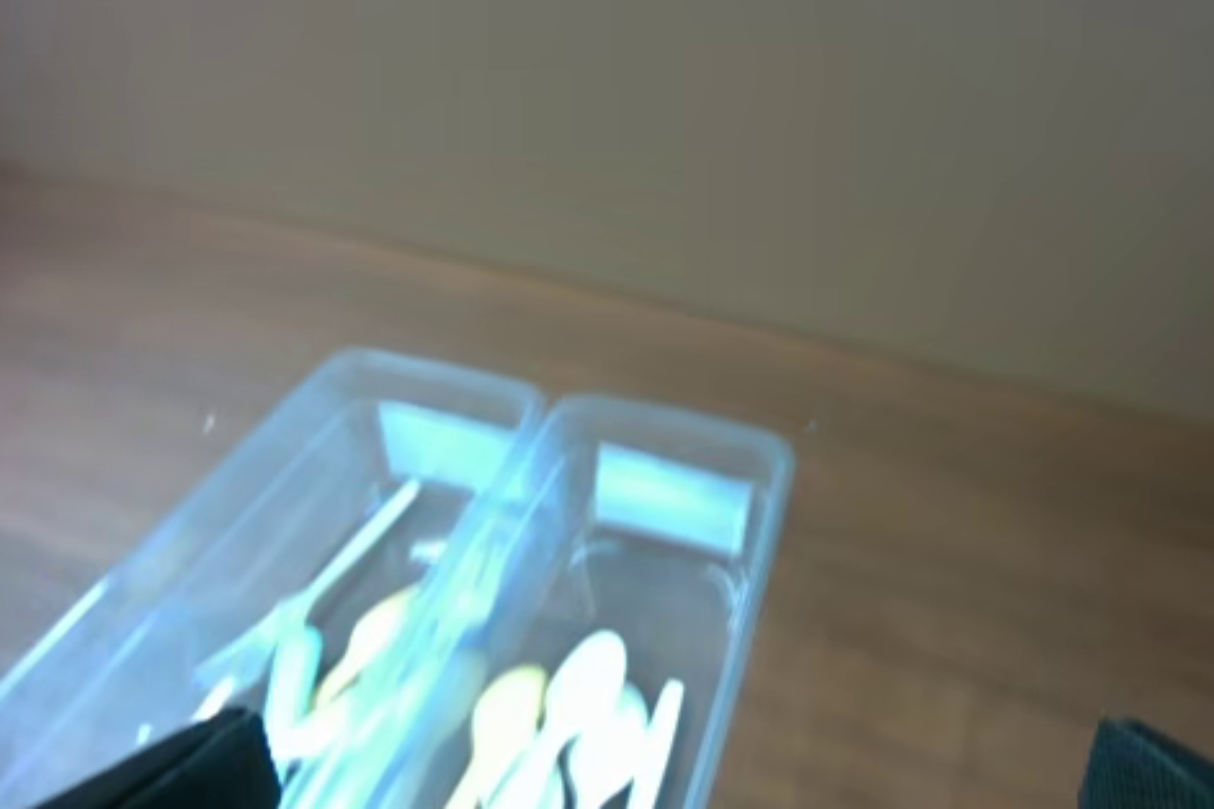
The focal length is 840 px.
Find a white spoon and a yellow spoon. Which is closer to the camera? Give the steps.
White spoon: at (609, 745), depth ≈ 40.1 cm
Yellow spoon: at (380, 622), depth ≈ 45.2 cm
Compare the depths: 40.1 < 45.2
Closer to the camera: white spoon
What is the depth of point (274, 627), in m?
0.45
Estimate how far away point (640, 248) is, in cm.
67.7
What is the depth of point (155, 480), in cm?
52.6
